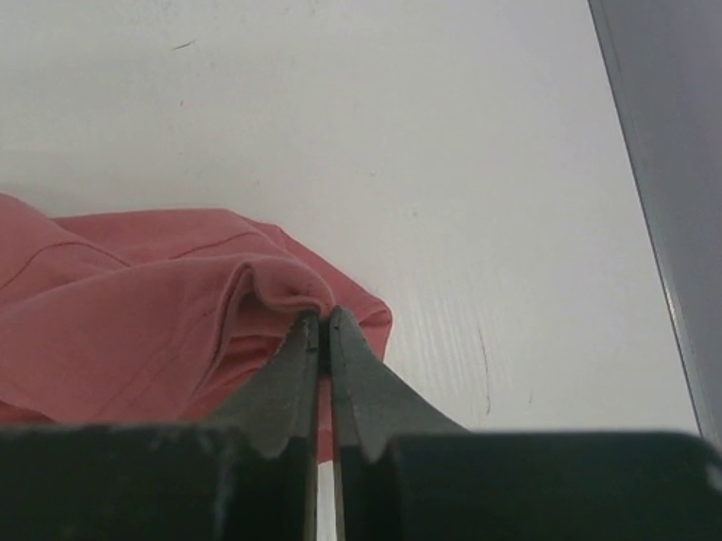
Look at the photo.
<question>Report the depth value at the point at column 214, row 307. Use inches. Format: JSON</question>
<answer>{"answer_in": 7.1}</answer>
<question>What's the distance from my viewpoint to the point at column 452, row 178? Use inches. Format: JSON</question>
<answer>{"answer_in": 13.8}</answer>
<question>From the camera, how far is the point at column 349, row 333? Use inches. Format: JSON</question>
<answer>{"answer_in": 4.8}</answer>
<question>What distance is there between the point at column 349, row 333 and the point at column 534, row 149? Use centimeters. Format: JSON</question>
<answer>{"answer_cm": 28.9}</answer>
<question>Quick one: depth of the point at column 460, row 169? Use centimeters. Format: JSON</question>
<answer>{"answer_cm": 35.2}</answer>
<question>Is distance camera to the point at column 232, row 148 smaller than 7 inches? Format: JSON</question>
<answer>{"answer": false}</answer>
